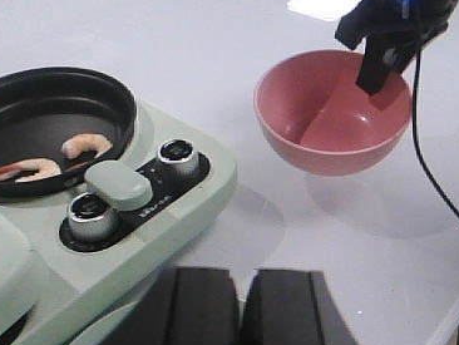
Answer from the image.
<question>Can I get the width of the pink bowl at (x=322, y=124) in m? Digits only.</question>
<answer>0.132</answer>
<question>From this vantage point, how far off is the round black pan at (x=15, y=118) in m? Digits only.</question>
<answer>0.572</answer>
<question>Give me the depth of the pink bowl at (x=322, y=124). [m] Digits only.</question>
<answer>0.589</answer>
